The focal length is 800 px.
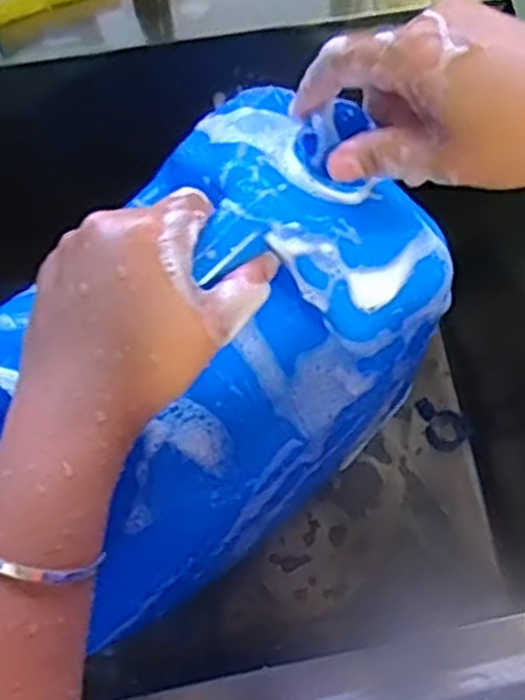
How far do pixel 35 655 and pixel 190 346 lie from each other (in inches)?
5.01

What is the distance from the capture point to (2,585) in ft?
0.928

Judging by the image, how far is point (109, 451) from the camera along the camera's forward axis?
305mm

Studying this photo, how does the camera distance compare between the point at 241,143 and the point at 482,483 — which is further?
the point at 482,483

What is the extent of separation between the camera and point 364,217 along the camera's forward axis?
37.8 centimetres

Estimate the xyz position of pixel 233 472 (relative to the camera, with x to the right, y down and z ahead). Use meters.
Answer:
(-0.014, 0.062, 0.400)

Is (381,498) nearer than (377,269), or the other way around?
(377,269)

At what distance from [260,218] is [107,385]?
0.103 meters

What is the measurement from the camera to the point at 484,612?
0.772m

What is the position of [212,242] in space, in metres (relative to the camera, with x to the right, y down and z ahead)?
(-0.022, -0.047, 0.352)

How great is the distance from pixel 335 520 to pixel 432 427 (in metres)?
0.146

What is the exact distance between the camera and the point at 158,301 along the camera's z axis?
316 mm

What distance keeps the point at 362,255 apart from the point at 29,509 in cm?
18.4

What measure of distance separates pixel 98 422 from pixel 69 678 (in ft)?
0.310

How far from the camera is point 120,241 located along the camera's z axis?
0.320 metres

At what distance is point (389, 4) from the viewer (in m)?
0.601

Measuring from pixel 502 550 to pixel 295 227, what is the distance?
56.3 cm

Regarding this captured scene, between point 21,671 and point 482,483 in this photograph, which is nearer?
point 21,671

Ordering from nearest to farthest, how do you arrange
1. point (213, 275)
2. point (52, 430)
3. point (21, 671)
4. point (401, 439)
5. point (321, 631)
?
point (21, 671), point (52, 430), point (213, 275), point (321, 631), point (401, 439)

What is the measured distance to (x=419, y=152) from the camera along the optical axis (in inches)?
12.97

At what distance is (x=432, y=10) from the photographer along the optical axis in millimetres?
315

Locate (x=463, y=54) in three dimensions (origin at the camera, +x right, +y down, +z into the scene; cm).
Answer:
(7.6, -11.1, 30.1)

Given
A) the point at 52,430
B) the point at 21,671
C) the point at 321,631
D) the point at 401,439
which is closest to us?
the point at 21,671
